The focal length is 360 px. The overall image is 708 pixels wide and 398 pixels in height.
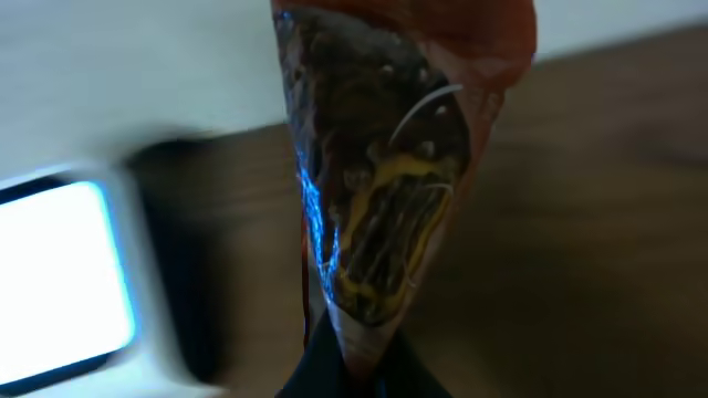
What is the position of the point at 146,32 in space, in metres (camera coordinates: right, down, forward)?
(-0.094, -0.076, 0.164)

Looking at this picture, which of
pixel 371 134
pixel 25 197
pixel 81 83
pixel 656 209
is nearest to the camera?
pixel 371 134

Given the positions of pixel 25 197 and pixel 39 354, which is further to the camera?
pixel 25 197

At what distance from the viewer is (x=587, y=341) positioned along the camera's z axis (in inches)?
7.23

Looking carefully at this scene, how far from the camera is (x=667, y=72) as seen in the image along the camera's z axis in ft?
0.771

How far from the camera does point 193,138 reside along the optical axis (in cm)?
25.4

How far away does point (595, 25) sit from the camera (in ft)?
0.742

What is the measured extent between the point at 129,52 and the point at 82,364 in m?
0.179

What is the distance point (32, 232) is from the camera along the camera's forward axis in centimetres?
24.6

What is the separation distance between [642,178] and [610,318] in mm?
88

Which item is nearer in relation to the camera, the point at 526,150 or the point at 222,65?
the point at 222,65

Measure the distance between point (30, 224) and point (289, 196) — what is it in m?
0.185

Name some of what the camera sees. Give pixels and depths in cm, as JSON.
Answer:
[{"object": "snack bar", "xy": [381, 189], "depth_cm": 7.0}]

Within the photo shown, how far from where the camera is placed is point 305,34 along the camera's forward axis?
0.077m

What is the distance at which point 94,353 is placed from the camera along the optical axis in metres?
0.210

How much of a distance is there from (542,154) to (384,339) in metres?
0.202

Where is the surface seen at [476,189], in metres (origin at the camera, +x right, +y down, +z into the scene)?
(0.077, -0.005, 0.221)

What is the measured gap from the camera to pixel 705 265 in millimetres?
190
